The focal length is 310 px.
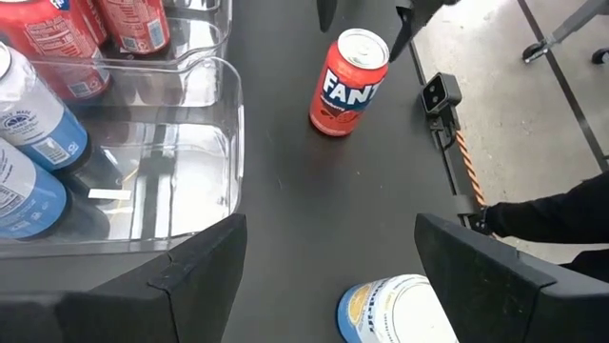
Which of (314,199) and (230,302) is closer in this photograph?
(230,302)

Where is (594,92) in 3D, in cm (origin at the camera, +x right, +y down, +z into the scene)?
(187.7, -53.4, 199.6)

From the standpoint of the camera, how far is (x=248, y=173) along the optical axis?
0.361 meters

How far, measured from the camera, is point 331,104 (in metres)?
0.350

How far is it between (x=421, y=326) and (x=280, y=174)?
8.73 inches

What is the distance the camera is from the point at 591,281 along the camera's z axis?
61mm

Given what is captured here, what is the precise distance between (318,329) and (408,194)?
19.4 centimetres

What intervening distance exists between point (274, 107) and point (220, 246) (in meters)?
0.341

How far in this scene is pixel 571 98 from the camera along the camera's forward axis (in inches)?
75.80

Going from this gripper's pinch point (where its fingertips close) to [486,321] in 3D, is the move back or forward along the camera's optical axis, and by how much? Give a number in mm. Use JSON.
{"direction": "back", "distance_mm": 39}

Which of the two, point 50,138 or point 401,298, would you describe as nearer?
point 401,298

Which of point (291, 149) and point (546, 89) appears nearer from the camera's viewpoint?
point (291, 149)

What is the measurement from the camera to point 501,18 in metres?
2.156

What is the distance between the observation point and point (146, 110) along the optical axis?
0.366 m

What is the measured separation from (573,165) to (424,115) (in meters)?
1.797

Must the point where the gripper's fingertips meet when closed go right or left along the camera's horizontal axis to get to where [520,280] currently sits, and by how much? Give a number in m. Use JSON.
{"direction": "right", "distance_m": 0.033}

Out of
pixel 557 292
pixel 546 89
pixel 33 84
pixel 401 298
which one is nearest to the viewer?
pixel 557 292

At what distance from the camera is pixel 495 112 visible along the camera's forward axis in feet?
5.676

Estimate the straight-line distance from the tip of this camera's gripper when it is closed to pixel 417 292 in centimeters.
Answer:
14.2

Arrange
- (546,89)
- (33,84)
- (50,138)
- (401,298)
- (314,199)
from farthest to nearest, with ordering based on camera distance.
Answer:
(546,89)
(314,199)
(50,138)
(33,84)
(401,298)

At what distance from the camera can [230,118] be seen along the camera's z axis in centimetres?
35.5

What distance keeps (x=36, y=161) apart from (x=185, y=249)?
30.2 cm

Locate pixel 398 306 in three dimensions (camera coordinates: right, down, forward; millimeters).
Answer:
(63, 91, 213)

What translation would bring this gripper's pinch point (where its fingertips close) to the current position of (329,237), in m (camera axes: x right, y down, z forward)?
(0.016, 0.052, 0.240)

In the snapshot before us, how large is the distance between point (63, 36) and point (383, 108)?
1.224ft

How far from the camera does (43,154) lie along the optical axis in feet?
0.916

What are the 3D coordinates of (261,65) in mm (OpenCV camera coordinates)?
(-64, -152, 429)
